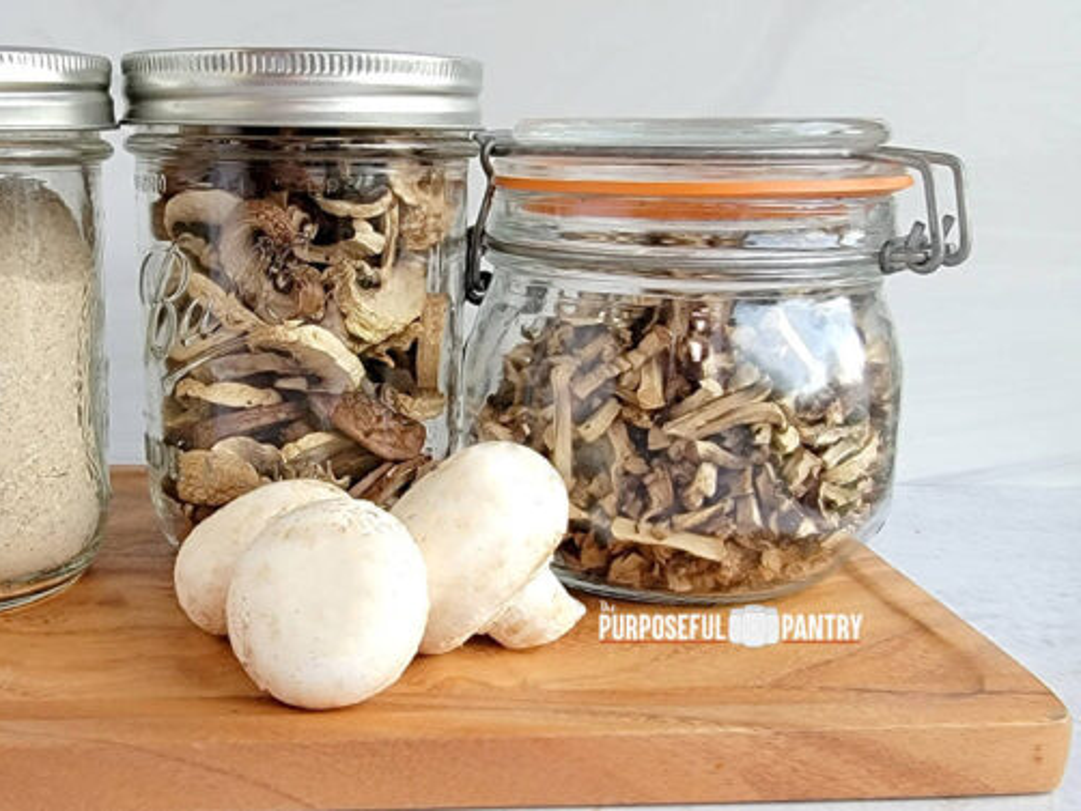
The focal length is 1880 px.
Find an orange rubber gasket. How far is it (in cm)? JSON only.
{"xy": [720, 188], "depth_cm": 42.2}
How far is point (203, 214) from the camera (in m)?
0.449
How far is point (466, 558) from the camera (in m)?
0.405
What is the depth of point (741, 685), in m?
0.410
